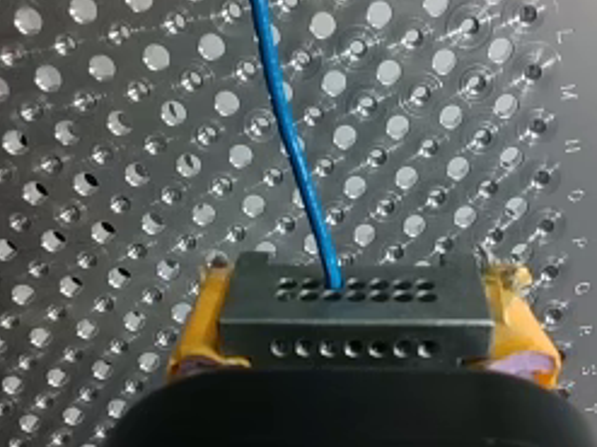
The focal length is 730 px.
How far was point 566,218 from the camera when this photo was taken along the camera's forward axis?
0.988 ft

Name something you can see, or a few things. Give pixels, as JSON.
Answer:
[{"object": "blue cable", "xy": [283, 119]}, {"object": "dark grey connector", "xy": [351, 305]}]

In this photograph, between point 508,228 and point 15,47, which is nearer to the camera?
point 15,47

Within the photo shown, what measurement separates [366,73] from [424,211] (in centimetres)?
6.2

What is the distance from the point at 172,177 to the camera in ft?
0.982

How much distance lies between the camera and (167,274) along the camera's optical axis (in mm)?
315

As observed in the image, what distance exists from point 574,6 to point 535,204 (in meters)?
0.079

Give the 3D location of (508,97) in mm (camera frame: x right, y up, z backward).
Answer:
(83, 50, -286)

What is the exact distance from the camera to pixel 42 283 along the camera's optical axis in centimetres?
30.8

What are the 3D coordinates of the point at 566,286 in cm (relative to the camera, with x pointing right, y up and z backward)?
(11.8, -2.8, -31.2)

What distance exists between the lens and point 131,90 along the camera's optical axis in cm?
28.5

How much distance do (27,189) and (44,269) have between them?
1.37 inches

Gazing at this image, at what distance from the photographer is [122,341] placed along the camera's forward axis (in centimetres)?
32.6

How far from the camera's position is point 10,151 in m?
0.289

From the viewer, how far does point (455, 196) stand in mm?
302

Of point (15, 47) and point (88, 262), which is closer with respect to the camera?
point (15, 47)

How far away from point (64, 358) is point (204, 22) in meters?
0.155
